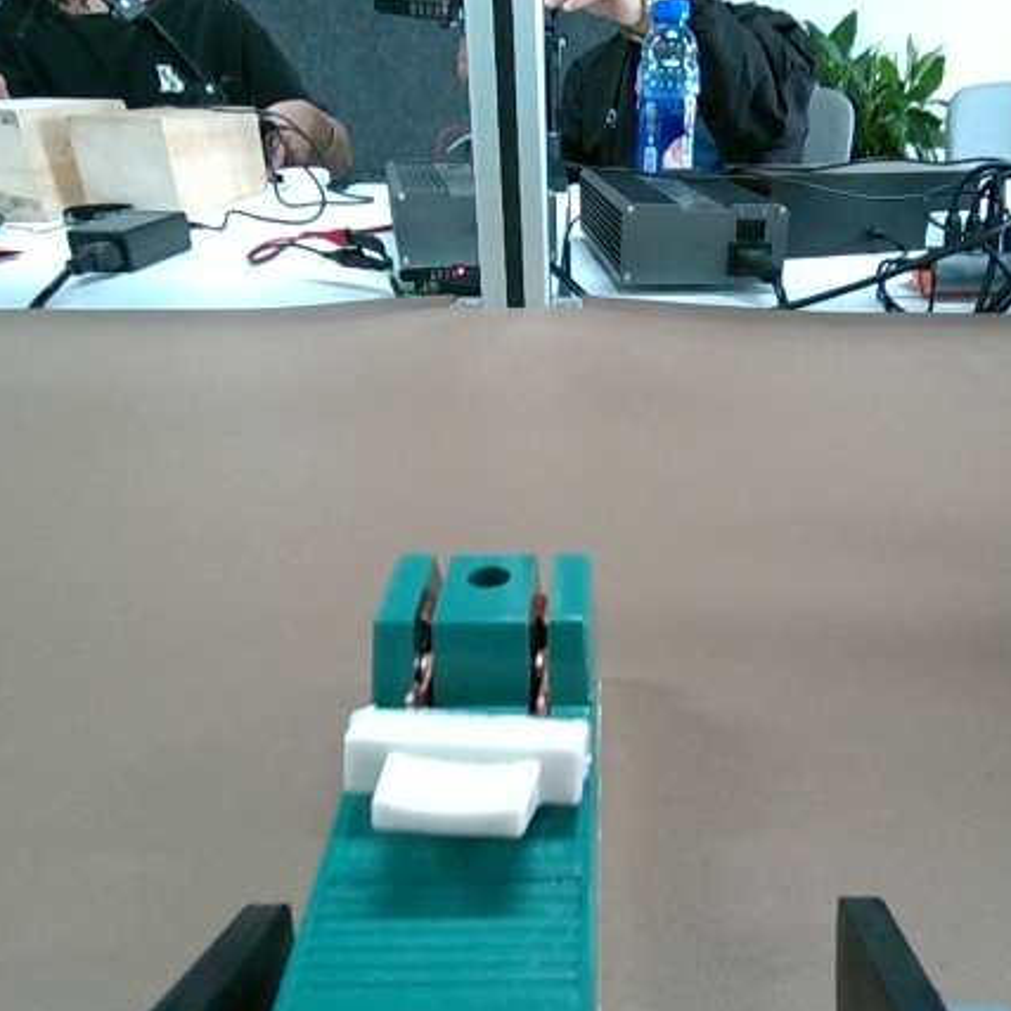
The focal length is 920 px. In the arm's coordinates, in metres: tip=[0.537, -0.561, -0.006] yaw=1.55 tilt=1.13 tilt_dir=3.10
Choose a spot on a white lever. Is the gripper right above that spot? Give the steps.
White lever: at (467, 775)
Going straight down, the gripper lands at: (570, 920)
Error right in the image ≈ -0.014 m
Error up in the image ≈ -0.006 m (as if seen from straight overhead; perspective puts the point's pixel above the landing spot)
Image right, in the arm's axes = (cos(yaw), sin(yaw)) = (cos(1.55), sin(1.55)) = (0.021, 1.000)
Image up, in the arm's axes = (-sin(yaw), cos(yaw)) = (-1.000, 0.021)
Move = error right × image right + error up × image up = -0.014 × (0.021, 1.000) + (-0.006) × (-1.000, 0.021) = (0.006, -0.014) m
Target = tip + move = (0.537, -0.561) + (0.006, -0.014) = (0.543, -0.575) m
Length of the move = √(0.006² + (-0.014)²) = 0.015 m
Lined up (within 0.02 m)? 0.015 < 0.02, so yes
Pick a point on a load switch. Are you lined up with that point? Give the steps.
Load switch: at (458, 919)
Going straight down, the gripper lands at: (570, 920)
Error right in the image ≈ -0.014 m
Error up in the image ≈ -0.022 m
Image right, in the arm's axes = (cos(yaw), sin(yaw)) = (cos(1.55), sin(1.55)) = (0.021, 1.000)
Image up, in the arm's axes = (-sin(yaw), cos(yaw)) = (-1.000, 0.021)
Move = error right × image right + error up × image up = -0.014 × (0.021, 1.000) + (-0.022) × (-1.000, 0.021) = (0.022, -0.014) m
Target = tip + move = (0.537, -0.561) + (0.022, -0.014) = (0.559, -0.575) m
Length of the move = √(0.022² + (-0.014)²) = 0.026 m
Lined up (within 0.02 m)? 0.026 ≥ 0.02, so no
